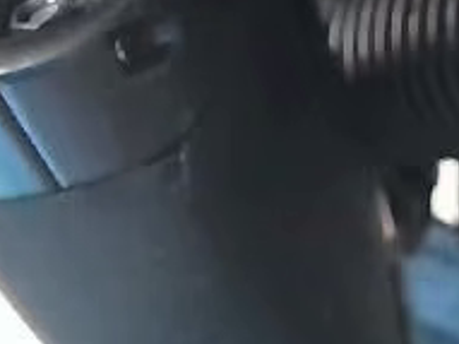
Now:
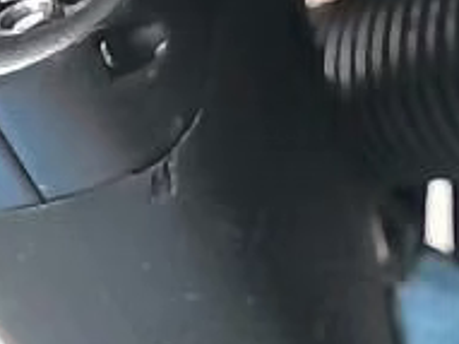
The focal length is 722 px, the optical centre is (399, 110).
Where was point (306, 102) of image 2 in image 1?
on the gripper
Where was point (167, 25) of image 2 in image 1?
on the gripper
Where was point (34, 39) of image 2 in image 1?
moved
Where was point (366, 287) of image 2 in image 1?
on the gripper
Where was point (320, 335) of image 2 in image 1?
on the gripper
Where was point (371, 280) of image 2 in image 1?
on the gripper
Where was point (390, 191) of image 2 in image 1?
on the gripper
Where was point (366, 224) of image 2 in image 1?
on the gripper
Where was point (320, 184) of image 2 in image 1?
on the gripper
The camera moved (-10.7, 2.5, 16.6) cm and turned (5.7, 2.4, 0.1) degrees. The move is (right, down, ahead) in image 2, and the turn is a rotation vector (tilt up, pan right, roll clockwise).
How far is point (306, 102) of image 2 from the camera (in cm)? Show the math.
Match in image 1: it moves with the camera, so can't triangulate
Depth by eye ≈ 7.1 cm
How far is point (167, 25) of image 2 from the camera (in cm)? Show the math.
Match in image 1: it moves with the camera, so can't triangulate
Depth by eye ≈ 5.6 cm
